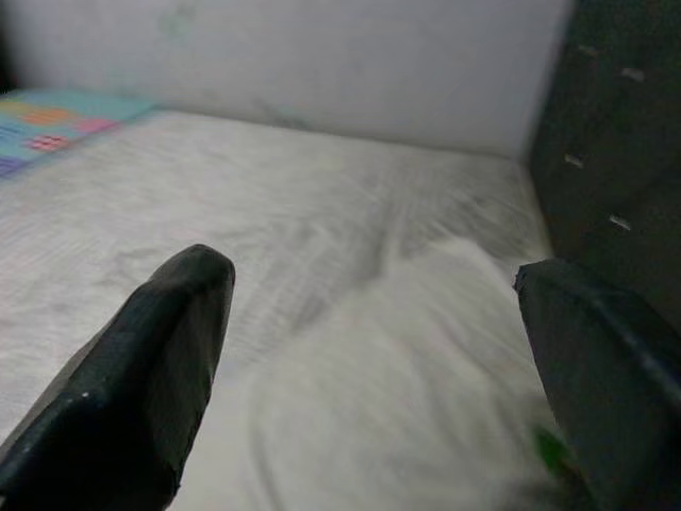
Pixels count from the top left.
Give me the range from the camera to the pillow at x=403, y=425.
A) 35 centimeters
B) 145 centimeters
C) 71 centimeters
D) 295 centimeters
A
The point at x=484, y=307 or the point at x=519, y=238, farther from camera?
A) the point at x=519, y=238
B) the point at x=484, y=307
A
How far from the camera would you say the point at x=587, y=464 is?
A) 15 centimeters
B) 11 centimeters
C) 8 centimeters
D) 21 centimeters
C
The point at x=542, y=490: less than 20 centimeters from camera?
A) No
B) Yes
A
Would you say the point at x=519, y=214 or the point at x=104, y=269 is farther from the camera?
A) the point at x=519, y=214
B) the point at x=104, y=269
A
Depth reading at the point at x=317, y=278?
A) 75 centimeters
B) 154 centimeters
A
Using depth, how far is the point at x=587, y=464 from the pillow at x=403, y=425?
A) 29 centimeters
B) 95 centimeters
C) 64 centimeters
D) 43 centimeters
A
